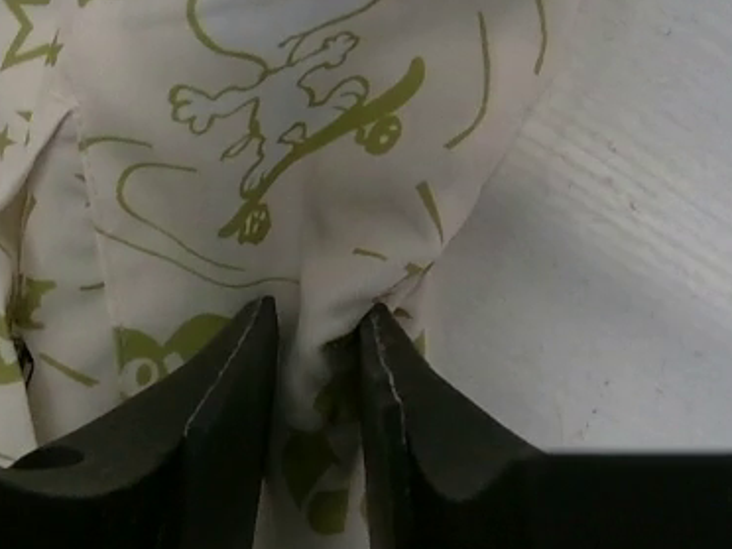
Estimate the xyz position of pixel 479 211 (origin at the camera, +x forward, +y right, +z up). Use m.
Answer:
(0.147, 0.021, 0.012)

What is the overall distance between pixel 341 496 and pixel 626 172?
0.079 meters

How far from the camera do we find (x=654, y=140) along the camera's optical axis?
5.58 inches

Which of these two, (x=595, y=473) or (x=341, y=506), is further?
(x=341, y=506)

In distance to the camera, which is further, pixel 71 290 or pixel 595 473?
pixel 71 290

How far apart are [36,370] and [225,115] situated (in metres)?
0.062

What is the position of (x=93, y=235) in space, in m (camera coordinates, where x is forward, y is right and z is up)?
(0.143, -0.051, 0.007)

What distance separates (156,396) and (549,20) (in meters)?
0.093

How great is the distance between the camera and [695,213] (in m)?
0.141

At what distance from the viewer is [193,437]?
0.084 meters

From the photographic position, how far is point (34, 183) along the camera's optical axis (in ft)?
0.475

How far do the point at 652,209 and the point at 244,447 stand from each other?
9.2cm

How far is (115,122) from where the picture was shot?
139 millimetres

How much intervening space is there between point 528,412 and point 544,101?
0.193ft

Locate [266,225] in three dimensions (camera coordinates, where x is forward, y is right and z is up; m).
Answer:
(0.141, -0.018, 0.009)

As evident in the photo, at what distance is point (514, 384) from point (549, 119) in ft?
0.166

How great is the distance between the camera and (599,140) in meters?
0.143

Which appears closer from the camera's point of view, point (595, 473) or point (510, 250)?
point (595, 473)

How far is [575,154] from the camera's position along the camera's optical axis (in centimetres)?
14.4

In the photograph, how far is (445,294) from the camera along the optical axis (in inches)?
5.86

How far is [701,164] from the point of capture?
0.461 ft
